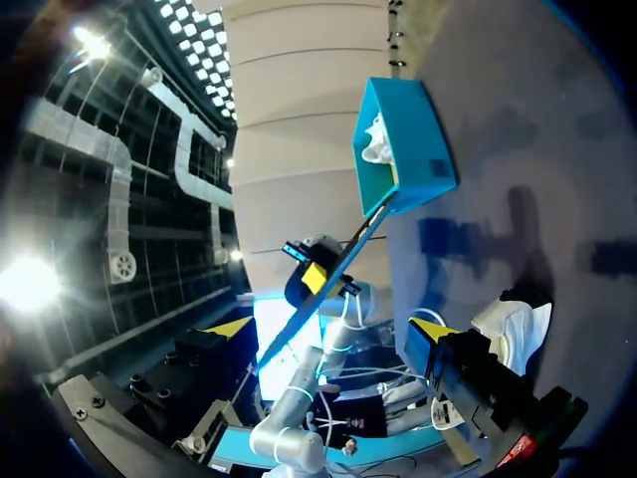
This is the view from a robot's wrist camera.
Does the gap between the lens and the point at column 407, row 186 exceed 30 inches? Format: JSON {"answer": false}
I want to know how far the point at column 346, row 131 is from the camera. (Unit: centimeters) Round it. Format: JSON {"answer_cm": 189}
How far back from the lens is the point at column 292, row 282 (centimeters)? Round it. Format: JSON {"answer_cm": 33}
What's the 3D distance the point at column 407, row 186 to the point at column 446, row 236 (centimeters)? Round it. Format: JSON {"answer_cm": 18}
